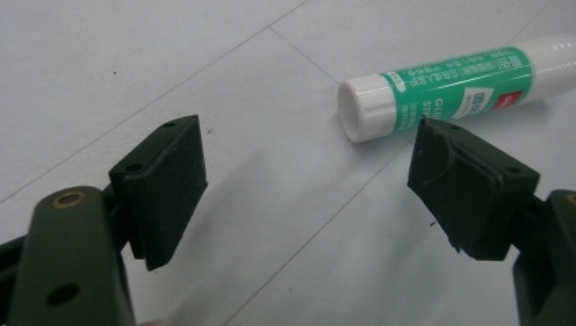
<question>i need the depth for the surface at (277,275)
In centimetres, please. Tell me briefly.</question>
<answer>Roughly 10.6 centimetres.</answer>
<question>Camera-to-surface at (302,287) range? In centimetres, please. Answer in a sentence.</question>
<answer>It's about 10.4 centimetres away.</answer>
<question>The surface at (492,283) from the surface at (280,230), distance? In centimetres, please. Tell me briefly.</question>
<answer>Estimated: 7.9 centimetres.</answer>
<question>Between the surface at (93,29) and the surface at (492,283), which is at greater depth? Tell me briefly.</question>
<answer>The surface at (93,29), I'd say.</answer>
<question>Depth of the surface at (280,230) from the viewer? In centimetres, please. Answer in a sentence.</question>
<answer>I'd estimate 11.2 centimetres.</answer>
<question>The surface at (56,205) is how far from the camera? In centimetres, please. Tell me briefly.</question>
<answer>Depth: 6.5 centimetres.</answer>
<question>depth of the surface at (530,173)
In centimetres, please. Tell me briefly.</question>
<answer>Roughly 6.6 centimetres from the viewpoint.</answer>
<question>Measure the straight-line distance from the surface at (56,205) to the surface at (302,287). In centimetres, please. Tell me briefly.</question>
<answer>Just about 7.7 centimetres.</answer>
